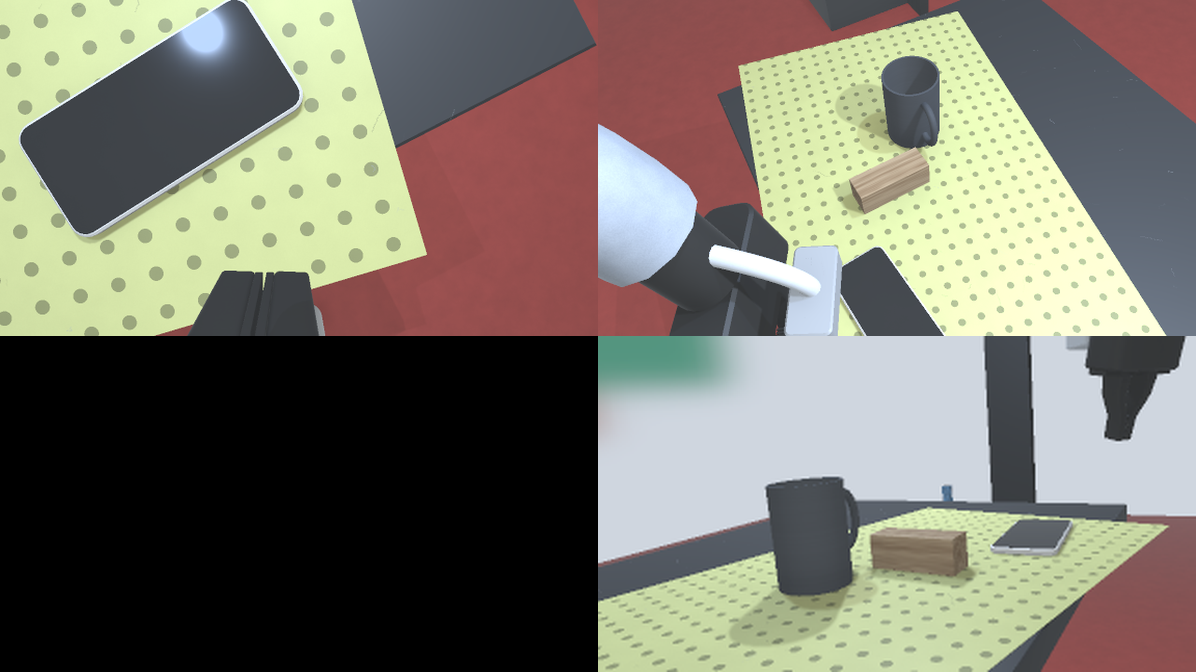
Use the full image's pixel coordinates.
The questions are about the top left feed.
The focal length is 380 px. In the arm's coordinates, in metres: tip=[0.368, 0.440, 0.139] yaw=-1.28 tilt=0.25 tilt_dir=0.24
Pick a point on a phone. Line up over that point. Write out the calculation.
Phone: at (161, 117)
Where the gripper would land: (282, 231)
Gap right in the image ~ -0.073 m
Gap up in the image ~ 0.068 m
Image right, in the arm's axes = (cos(yaw), sin(yaw)) = (cos(-1.28), sin(-1.28)) = (0.287, -0.958)
Image up, in the arm's axes = (-sin(yaw), cos(yaw)) = (0.958, 0.287)
Move = gap right * image right + gap up * image up = -0.073 * (0.287, -0.958) + 0.068 * (0.958, 0.287) = (0.044, 0.089) m
New position = tip + move = (0.368, 0.440) + (0.044, 0.089) = (0.412, 0.529) m
Distance to move = sqrt(0.044**2 + 0.089**2) = 0.099 m
Lined up before the move (within 0.02 m)? 0.099 >= 0.02, so no
